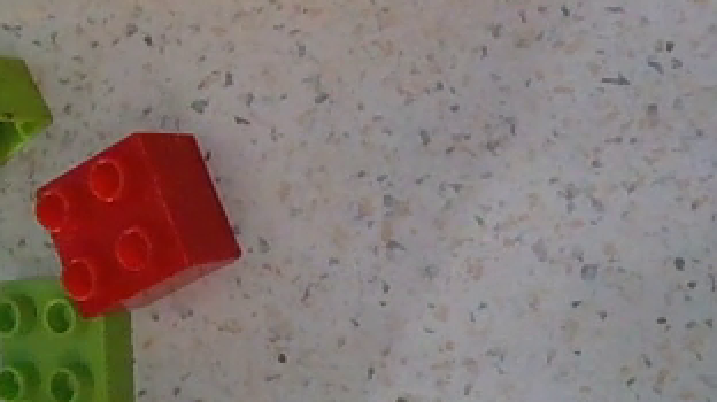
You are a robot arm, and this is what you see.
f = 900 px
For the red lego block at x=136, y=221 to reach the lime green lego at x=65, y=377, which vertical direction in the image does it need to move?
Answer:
down
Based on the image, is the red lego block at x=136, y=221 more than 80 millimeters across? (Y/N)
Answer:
N
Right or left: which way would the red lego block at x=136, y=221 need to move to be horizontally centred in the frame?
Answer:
right
